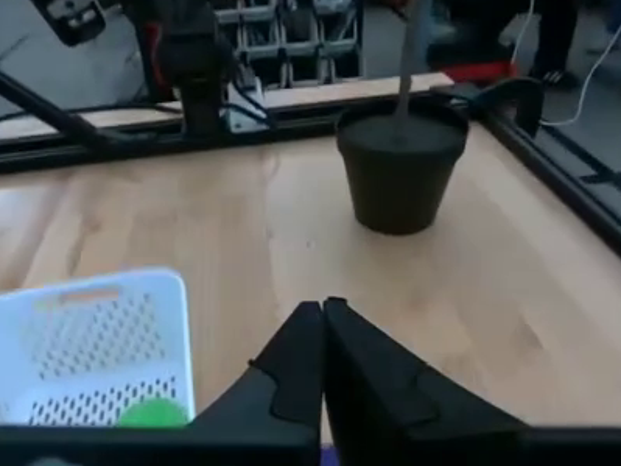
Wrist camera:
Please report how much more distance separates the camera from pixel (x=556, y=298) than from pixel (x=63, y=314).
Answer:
9.6 centimetres
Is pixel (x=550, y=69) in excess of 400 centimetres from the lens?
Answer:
Nope
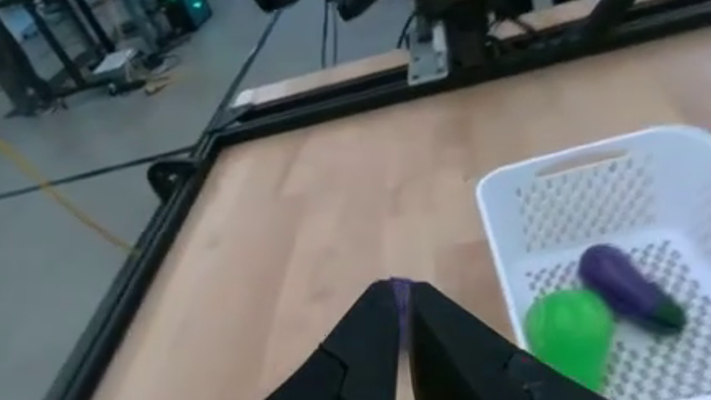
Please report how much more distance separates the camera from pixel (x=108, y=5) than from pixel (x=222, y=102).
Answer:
88.7 centimetres
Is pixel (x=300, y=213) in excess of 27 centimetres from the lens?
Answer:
Yep
